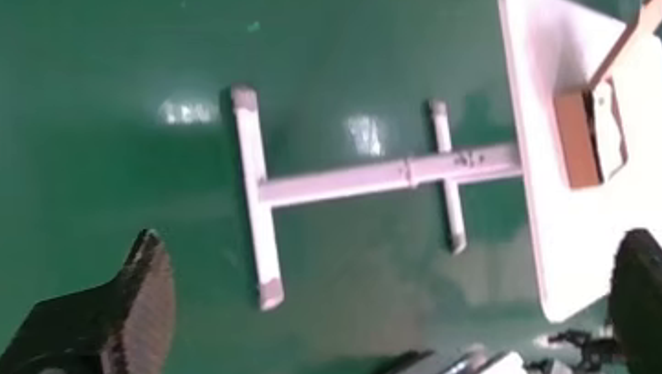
Operator: Who's closer to the camera, the surface at (426, 121) or the surface at (266, 151)?
Robot: The surface at (266, 151), it seems.
Operator: What's the z-distance of the surface at (318, 30) from the camera?
Robot: It's roughly 1.67 meters from the lens.
Operator: How far is the surface at (213, 222) from where the picture was taken?
Robot: Depth: 1.29 meters.
Operator: How far apart are the surface at (270, 171) and the surface at (318, 30) in real space, point to point?
Robot: roughly 0.37 meters
Operator: How far into the scene is the surface at (270, 171), counting from the camera?
Robot: The surface at (270, 171) sits about 1.47 meters away.
Operator: Estimate depth: the surface at (325, 138).
Robot: 1.64 meters or so.
